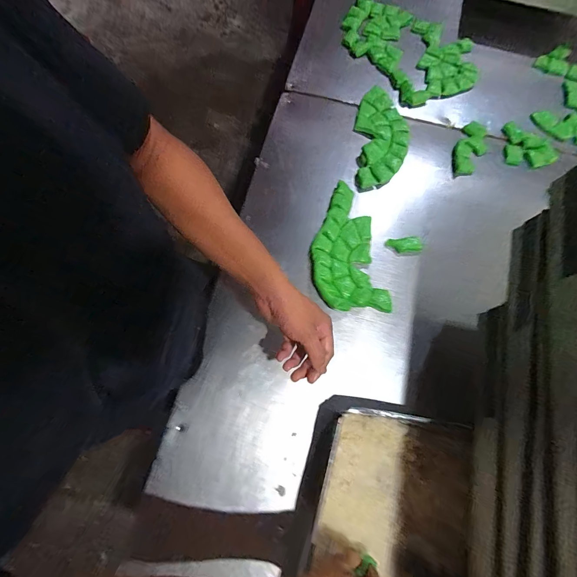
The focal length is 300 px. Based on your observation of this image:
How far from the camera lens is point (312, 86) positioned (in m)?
0.768

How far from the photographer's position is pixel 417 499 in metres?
0.474

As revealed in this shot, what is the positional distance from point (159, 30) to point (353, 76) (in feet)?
6.836

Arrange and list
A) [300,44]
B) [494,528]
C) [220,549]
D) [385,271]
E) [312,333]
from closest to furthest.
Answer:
[312,333]
[494,528]
[220,549]
[385,271]
[300,44]

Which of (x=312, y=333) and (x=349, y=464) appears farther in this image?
(x=349, y=464)

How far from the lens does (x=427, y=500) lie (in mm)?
472

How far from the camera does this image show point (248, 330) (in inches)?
21.81

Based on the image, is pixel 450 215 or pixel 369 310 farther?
pixel 450 215

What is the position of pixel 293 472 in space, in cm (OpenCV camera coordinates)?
(0.7, 29.5, 48.9)

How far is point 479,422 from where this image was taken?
1.581ft

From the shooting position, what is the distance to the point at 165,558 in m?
0.441

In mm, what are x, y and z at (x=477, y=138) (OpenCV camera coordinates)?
(451, -357, 725)

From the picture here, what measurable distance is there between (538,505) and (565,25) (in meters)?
1.183

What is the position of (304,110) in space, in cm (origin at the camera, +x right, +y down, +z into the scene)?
(4.1, -44.6, 76.1)

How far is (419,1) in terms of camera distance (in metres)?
1.011

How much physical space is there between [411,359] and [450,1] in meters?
1.155

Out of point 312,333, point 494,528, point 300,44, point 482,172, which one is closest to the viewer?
point 312,333

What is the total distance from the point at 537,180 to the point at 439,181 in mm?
225

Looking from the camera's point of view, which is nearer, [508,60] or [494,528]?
[494,528]

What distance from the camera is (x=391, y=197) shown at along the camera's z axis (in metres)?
0.657

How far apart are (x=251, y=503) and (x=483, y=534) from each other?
334 millimetres

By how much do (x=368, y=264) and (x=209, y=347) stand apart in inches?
13.34

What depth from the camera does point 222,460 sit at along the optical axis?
19.36 inches
